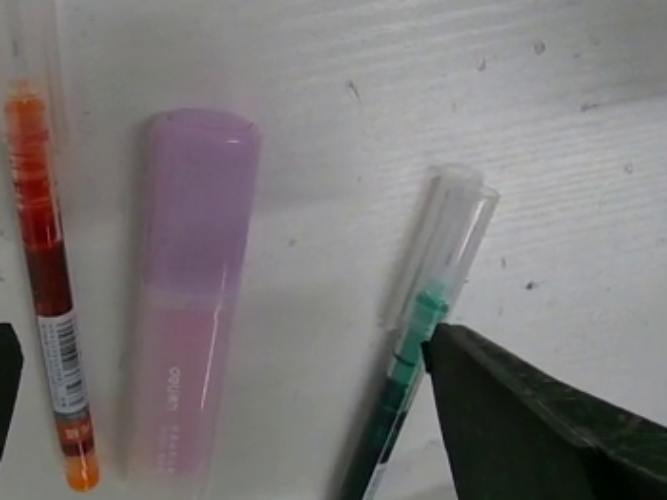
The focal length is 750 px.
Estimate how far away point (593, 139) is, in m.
0.178
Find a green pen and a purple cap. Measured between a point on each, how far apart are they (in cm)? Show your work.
Green pen: pixel (457, 219), depth ~ 18.6 cm
Purple cap: pixel (202, 151), depth ~ 17.1 cm
Gap in the image plane ~ 6.4 cm
Depth gap = 18.6 - 17.1 = 1.5 cm
Straight-line distance = sqrt(gap in the image plane**2 + depth gap**2) = sqrt(6.4**2 + 1.5**2) = 6.6 cm
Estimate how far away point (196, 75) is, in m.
0.166
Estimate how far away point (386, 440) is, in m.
0.207
